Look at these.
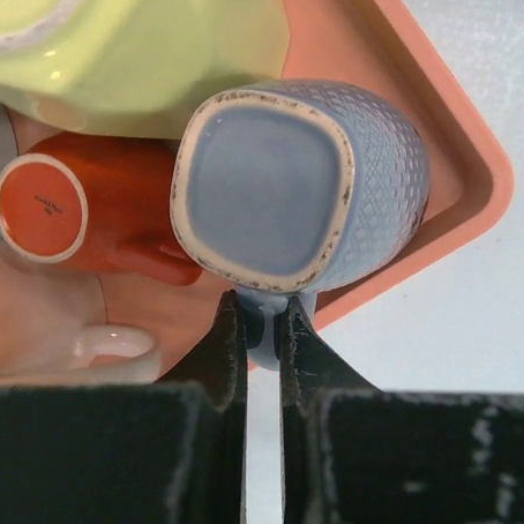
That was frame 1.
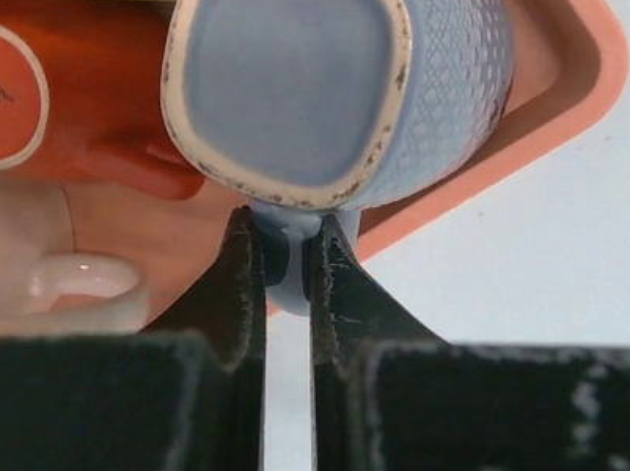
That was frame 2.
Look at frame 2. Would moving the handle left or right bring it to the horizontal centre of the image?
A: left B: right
B
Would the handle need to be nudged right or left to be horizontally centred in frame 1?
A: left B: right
B
